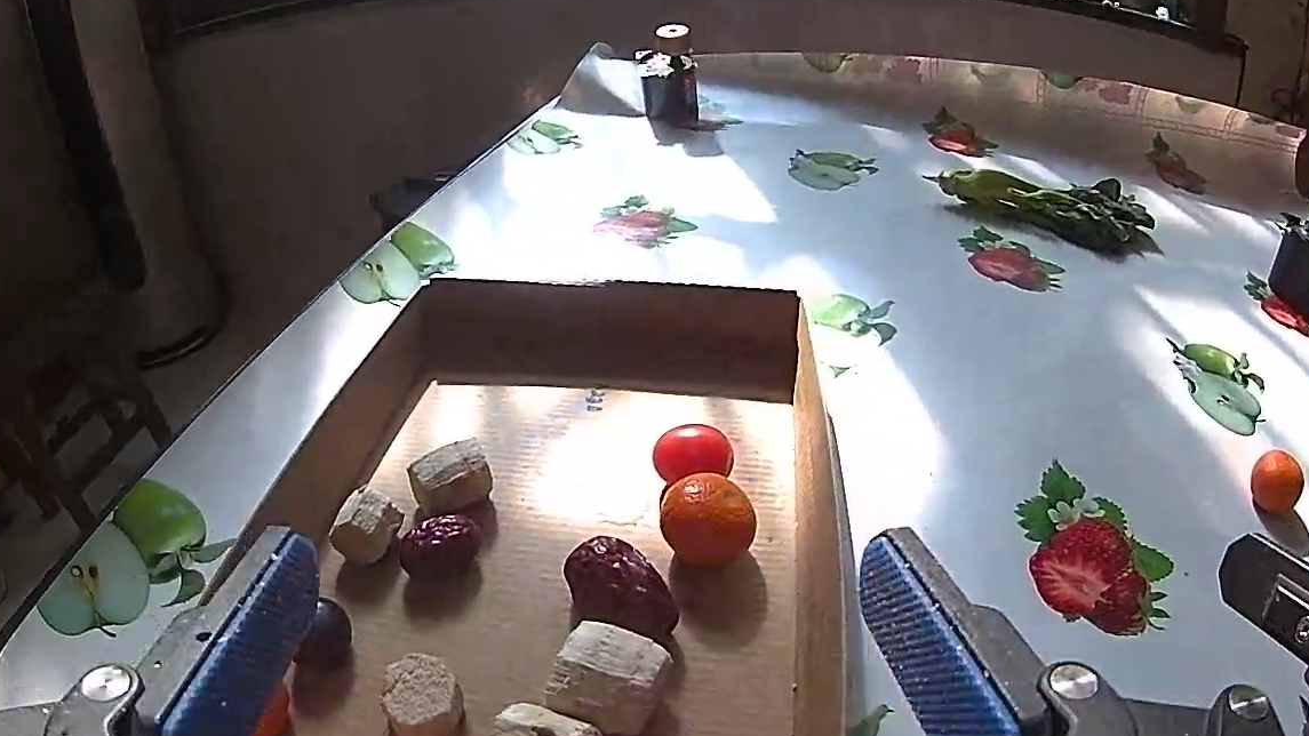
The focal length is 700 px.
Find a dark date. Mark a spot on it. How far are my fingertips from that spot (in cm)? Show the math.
Where the fingertips would meet: pixel (589, 517), depth ~ 13.1 cm
Dark date: pixel (615, 588), depth ~ 22.4 cm
Ahead = object depth - fingertip depth = 22.4 - 13.1 = 9.3 cm
Right of the fingertips ~ 0.8 cm
Down from the fingertips ~ 5.0 cm
Total distance = sqrt(ahead**2 + right**2 + down**2) = sqrt(9.3**2 + 0.8**2 + 5.0**2) = 10.6 cm
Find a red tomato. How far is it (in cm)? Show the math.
Position in the image: (692, 448)
Edge pixels: (653, 457), (731, 446)
Size in the image = sqrt((731 - 653)**2 + (457 - 446)**2) = 79 px
Real size ~ 3.2 cm
Distance = focal length * real size / size in the image = 700 * 3.2 / 79 = 28.4 cm
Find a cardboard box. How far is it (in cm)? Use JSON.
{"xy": [565, 381], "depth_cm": 35.5}
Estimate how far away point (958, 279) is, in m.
0.412
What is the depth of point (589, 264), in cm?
46.4
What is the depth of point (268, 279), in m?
2.009
